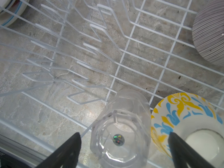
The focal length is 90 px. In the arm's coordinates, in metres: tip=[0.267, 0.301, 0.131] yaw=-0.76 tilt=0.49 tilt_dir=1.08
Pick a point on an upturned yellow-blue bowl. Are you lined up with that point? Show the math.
Upturned yellow-blue bowl: pixel (187, 116)
Where the gripper would land: (124, 135)
Gap right in the image ≈ 0.082 m
Gap up in the image ≈ 0.008 m
Image right, in the arm's axes = (cos(yaw), sin(yaw)) = (cos(-0.76), sin(-0.76)) = (0.725, -0.689)
Image up, in the arm's axes = (-sin(yaw), cos(yaw)) = (0.689, 0.725)
Move = gap right × image right + gap up × image up = 0.082 × (0.725, -0.689) + 0.008 × (0.689, 0.725) = (0.065, -0.051) m
Target = tip + move = (0.267, 0.301) + (0.065, -0.051) = (0.332, 0.250) m
Distance to move = √(0.065² + (-0.051)²) = 0.083 m
Lined up (within 0.02 m)? 0.083 ≥ 0.02, so no
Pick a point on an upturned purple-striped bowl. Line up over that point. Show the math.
Upturned purple-striped bowl: pixel (223, 36)
Where the gripper would land: (124, 135)
Gap right in the image ≈ 0.130 m
Gap up in the image ≈ 0.110 m
Image right, in the arm's axes = (cos(yaw), sin(yaw)) = (cos(-0.76), sin(-0.76)) = (0.725, -0.689)
Image up, in the arm's axes = (-sin(yaw), cos(yaw)) = (0.689, 0.725)
Move = gap right × image right + gap up × image up = 0.130 × (0.725, -0.689) + 0.110 × (0.689, 0.725) = (0.170, -0.010) m
Target = tip + move = (0.267, 0.301) + (0.170, -0.010) = (0.437, 0.291) m
Distance to move = √(0.170² + (-0.010)²) = 0.170 m
Lined up already (within 0.02 m)? 0.170 ≥ 0.02, so no
